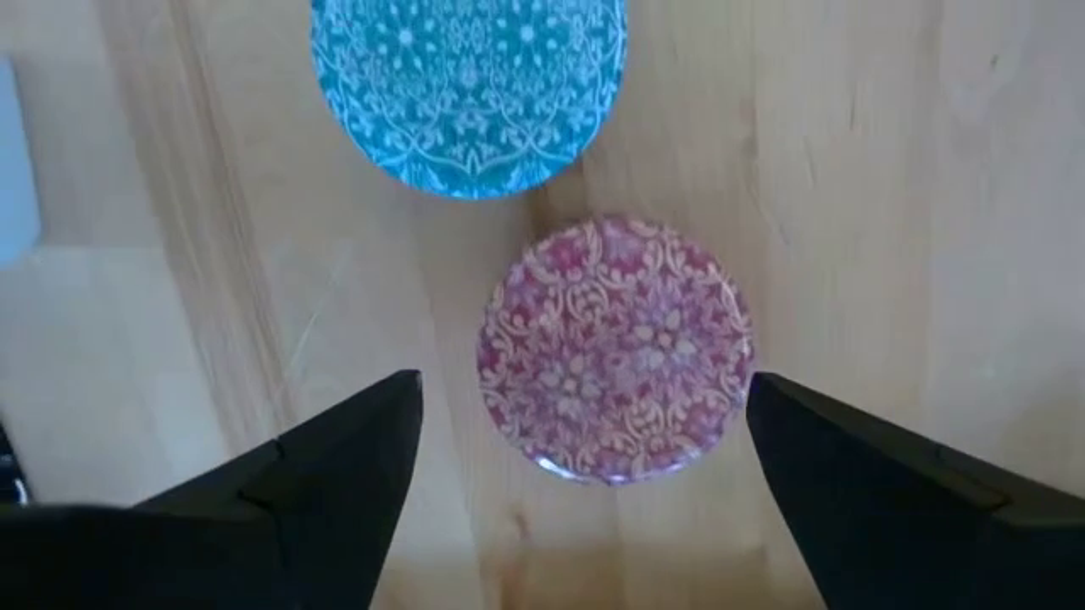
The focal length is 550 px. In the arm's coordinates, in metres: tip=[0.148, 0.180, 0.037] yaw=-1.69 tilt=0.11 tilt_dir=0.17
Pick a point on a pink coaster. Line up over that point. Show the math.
Pink coaster: pixel (614, 346)
Going straight down, the gripper lands at: (591, 380)
Error right in the image ≈ 0.005 m
Error up in the image ≈ 0.008 m
Image right, in the arm's axes = (cos(yaw), sin(yaw)) = (cos(-1.69), sin(-1.69)) = (-0.119, -0.993)
Image up, in the arm's axes = (-sin(yaw), cos(yaw)) = (0.993, -0.119)
Move = error right * image right + error up * image up = 0.005 * (-0.119, -0.993) + 0.008 * (0.993, -0.119) = (0.007, -0.006) m
New position = tip + move = (0.148, 0.180) + (0.007, -0.006) = (0.155, 0.174) m
Length of the move = sqrt(0.007^2 + (-0.006)^2) = 0.009 m
Lined up to begin with (within 0.02 m)? 0.009 < 0.02, so yes
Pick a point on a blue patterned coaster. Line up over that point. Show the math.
Blue patterned coaster: pixel (470, 85)
Going straight down, the gripper lands at: (591, 380)
Error right in the image ≈ -0.024 m
Error up in the image ≈ 0.059 m
Image right, in the arm's axes = (cos(yaw), sin(yaw)) = (cos(-1.69), sin(-1.69)) = (-0.119, -0.993)
Image up, in the arm's axes = (-sin(yaw), cos(yaw)) = (0.993, -0.119)
Move = error right * image right + error up * image up = -0.024 * (-0.119, -0.993) + 0.059 * (0.993, -0.119) = (0.061, 0.017) m
New position = tip + move = (0.148, 0.180) + (0.061, 0.017) = (0.209, 0.197) m
Length of the move = sqrt(0.061^2 + 0.017^2) = 0.063 m
Lined up to begin with (within 0.02 m)? 0.063 >= 0.02, so no
